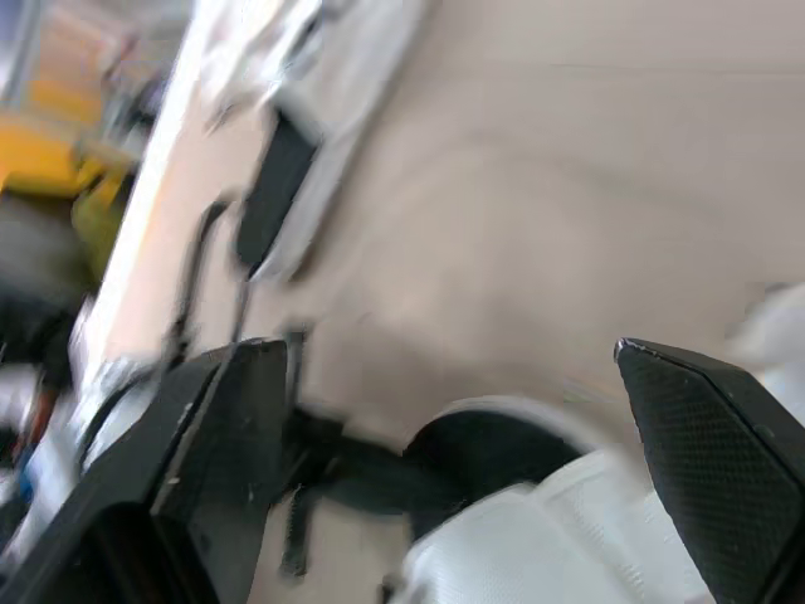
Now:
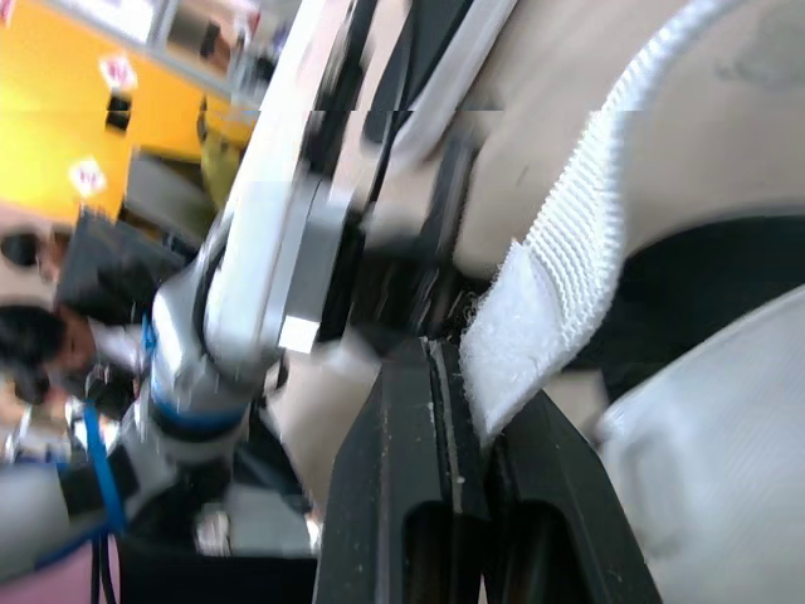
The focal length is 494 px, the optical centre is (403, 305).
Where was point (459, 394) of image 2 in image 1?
on the gripper
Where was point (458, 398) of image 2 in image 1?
on the gripper
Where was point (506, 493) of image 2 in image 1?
on the gripper
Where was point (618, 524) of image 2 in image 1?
on the gripper
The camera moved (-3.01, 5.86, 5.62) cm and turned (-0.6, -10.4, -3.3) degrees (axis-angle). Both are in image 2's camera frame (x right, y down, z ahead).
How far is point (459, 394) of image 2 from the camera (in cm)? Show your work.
Same point in image 1: it moves with the camera, so can't triangulate
Depth by eye ≈ 6.8 cm
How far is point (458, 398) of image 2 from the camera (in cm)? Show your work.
Same point in image 1: it moves with the camera, so can't triangulate
Depth by eye ≈ 6.8 cm
